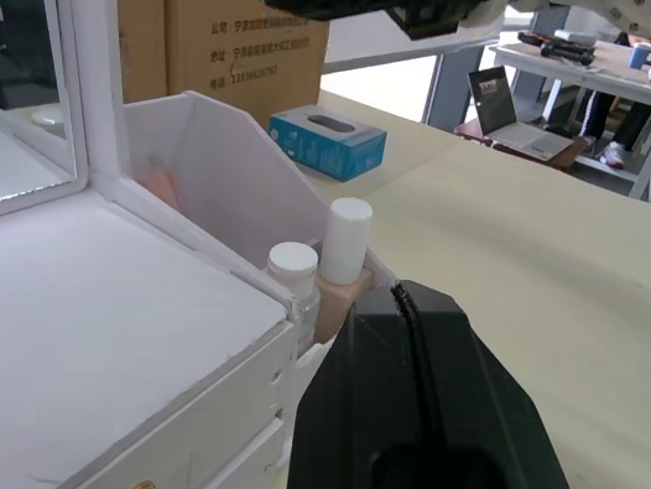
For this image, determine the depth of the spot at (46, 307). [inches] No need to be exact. About 7 inches.
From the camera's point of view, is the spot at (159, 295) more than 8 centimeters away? Yes.
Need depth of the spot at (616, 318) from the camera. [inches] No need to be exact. About 16 inches.
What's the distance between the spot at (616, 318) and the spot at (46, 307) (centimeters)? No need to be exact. About 42 centimeters.
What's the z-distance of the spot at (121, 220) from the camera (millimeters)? About 228 millimeters.
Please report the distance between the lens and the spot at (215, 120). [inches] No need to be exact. About 13 inches.
